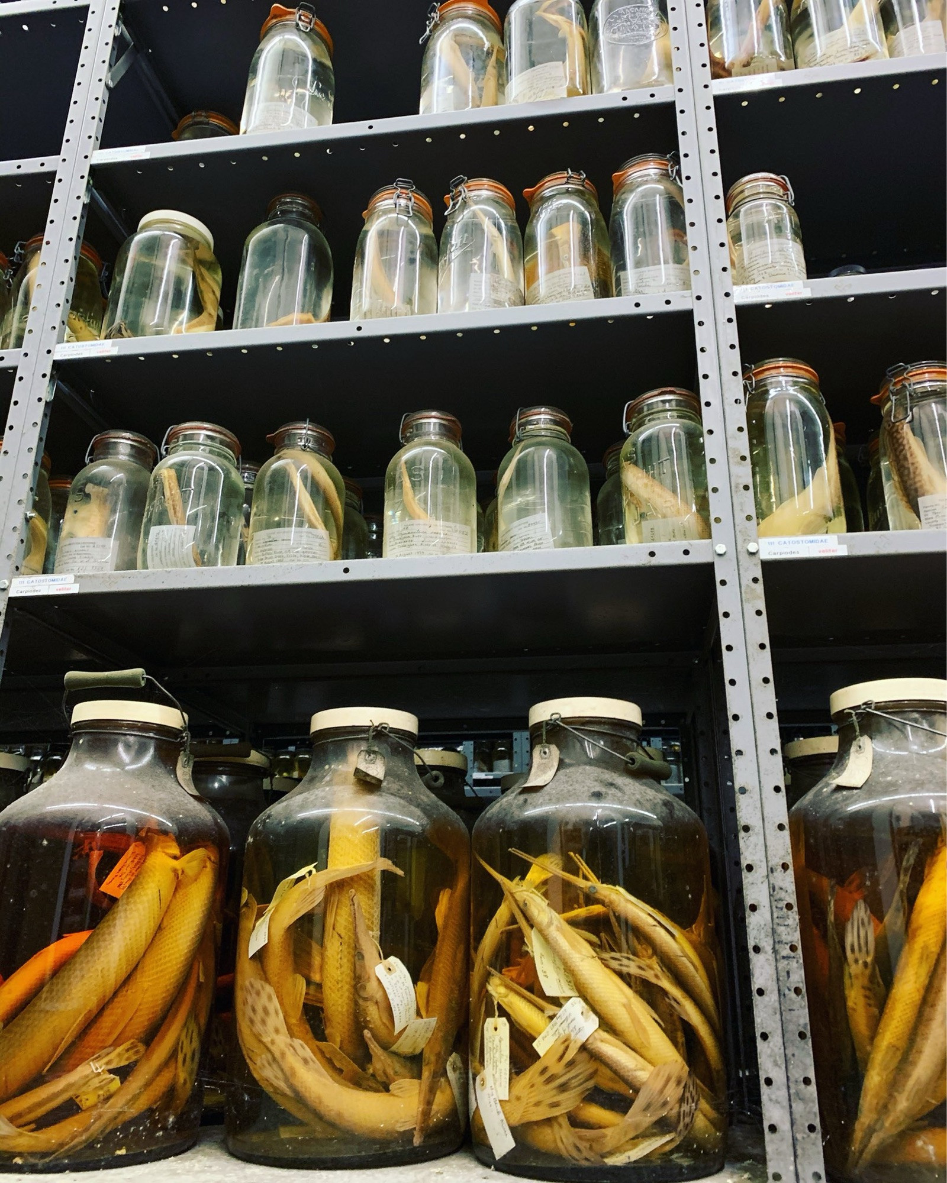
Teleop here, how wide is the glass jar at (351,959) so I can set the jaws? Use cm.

Roughly 22.8 cm.

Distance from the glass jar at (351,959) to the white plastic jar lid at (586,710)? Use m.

0.350 m or so.

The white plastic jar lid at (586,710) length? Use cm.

12.0 cm end to end.

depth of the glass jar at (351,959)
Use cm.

Roughly 108.2 cm from the viewpoint.

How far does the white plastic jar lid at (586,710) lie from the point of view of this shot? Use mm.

The white plastic jar lid at (586,710) sits about 1178 mm away.

